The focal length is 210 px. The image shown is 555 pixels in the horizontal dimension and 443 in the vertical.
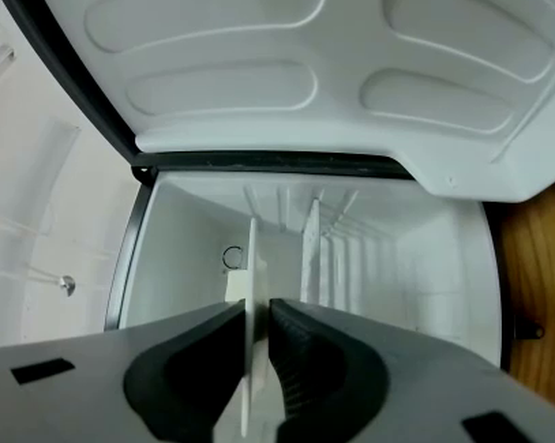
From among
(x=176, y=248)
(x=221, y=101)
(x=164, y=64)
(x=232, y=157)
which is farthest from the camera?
(x=176, y=248)

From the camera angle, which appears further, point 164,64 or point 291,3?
point 164,64

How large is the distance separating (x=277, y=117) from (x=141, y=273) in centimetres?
23.2

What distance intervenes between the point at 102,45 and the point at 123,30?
0.082 feet

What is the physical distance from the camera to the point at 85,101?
11.3 cm

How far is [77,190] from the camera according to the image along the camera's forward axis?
2.347m

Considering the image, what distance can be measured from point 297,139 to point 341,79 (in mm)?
62

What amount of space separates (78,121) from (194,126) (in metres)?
3.621

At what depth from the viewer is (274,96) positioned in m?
0.138

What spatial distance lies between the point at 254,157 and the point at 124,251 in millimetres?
189

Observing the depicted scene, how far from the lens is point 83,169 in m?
2.407

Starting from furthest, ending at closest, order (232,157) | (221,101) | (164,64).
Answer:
1. (232,157)
2. (221,101)
3. (164,64)

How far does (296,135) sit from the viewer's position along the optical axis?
16.9cm

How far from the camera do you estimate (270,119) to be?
15.9 centimetres

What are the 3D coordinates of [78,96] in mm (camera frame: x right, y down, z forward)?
(-164, -100, 106)

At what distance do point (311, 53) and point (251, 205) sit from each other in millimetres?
214

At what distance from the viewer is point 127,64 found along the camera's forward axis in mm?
105

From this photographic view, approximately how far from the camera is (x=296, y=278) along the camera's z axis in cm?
39.6

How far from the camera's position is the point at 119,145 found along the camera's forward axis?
0.165 m

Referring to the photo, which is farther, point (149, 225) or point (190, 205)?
point (190, 205)

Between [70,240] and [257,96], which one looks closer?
[257,96]

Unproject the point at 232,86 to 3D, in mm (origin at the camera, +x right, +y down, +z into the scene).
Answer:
(-32, -100, 130)

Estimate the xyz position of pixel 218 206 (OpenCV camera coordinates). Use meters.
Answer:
(-0.089, -0.022, 0.305)
